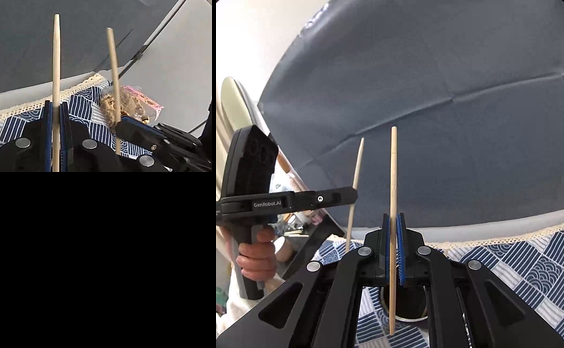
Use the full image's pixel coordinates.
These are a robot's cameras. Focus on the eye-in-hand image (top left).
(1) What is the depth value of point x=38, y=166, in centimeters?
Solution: 6.9 centimeters
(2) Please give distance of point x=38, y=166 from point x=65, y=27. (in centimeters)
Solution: 30.7 centimeters
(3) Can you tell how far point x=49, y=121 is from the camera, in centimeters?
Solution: 9.6 centimeters
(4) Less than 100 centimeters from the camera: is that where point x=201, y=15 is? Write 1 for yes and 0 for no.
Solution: 1
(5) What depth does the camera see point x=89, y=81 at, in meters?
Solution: 0.653 meters
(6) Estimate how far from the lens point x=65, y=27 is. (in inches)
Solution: 13.2 inches
